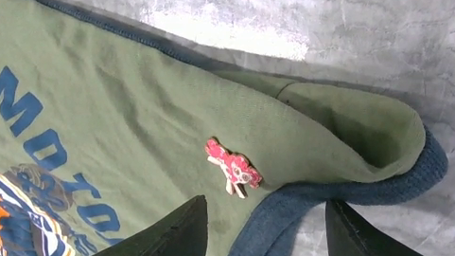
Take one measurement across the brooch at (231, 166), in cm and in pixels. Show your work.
Real span ~ 2.5 cm
Opposite edges: (210, 139), (245, 184)
Span in the image = sqrt((245 - 210)**2 + (184 - 139)**2) = 57 px
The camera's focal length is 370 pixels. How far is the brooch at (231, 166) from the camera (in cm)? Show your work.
Depth = focal length * real span / span in the image = 370 * 2.5 / 57 = 16.2 cm
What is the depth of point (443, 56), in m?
0.115
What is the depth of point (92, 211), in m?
0.211
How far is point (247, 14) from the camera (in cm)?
13.1
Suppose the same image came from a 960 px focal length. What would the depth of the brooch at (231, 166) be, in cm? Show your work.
Depth = focal length * real span / span in the image = 960 * 2.5 / 57 = 42.1 cm
